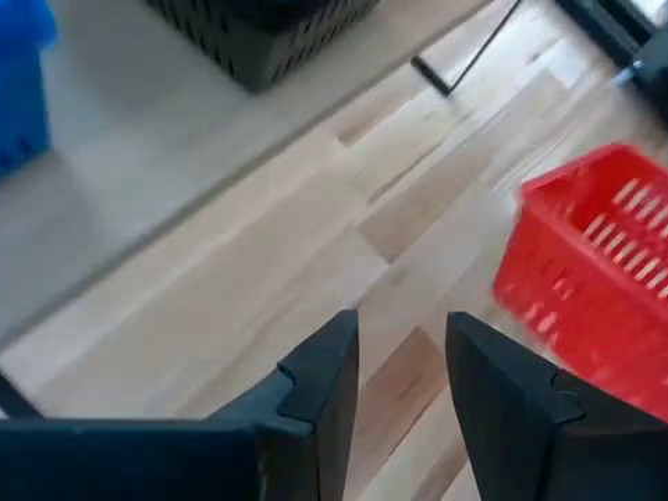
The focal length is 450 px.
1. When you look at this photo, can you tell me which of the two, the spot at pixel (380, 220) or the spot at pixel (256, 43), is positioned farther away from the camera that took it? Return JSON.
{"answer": "spot at pixel (380, 220)"}
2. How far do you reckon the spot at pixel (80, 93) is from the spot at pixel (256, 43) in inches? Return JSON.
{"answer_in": 2.7}
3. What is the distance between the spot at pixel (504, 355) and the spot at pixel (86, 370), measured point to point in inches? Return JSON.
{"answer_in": 10.5}
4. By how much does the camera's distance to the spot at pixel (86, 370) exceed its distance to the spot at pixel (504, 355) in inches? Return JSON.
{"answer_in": 7.7}
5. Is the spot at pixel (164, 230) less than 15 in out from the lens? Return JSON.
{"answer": true}
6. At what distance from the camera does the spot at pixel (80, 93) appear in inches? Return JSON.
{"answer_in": 6.6}
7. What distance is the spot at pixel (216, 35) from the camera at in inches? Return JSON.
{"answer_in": 6.4}
